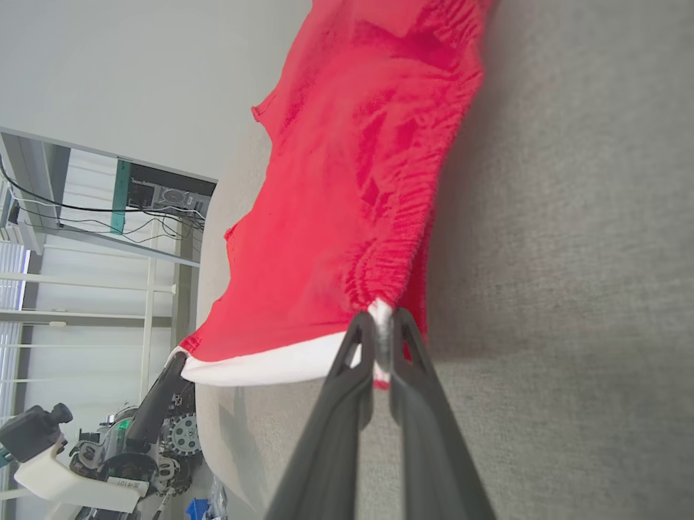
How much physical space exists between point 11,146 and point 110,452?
3.209 ft

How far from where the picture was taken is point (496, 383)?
0.396 ft

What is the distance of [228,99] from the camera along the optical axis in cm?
79.5

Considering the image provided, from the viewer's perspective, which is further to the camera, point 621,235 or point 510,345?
point 510,345

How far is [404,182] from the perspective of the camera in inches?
5.95

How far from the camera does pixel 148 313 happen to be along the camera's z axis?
2309 mm

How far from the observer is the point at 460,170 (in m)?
0.147

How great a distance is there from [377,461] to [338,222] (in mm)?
126

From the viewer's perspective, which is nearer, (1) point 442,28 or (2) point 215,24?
(1) point 442,28

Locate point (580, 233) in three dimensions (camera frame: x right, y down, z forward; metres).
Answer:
(0.070, -0.008, 0.101)

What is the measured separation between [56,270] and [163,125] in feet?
6.045

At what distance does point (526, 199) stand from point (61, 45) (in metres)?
0.868

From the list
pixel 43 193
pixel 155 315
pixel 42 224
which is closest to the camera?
pixel 43 193

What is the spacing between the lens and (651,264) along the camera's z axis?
0.085 metres

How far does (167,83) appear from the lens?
75.6 centimetres

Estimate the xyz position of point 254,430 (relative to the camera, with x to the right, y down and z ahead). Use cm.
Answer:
(-8.3, 15.3, 31.4)

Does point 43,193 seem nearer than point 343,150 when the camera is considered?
No

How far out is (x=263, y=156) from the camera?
1.364 ft

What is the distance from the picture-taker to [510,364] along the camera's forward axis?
0.383ft

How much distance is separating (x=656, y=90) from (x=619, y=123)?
0.011 metres

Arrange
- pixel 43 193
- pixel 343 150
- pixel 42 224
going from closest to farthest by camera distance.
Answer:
pixel 343 150, pixel 43 193, pixel 42 224

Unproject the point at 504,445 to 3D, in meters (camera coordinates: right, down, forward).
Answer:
(0.056, 0.066, 0.117)

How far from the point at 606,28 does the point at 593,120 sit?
30 mm
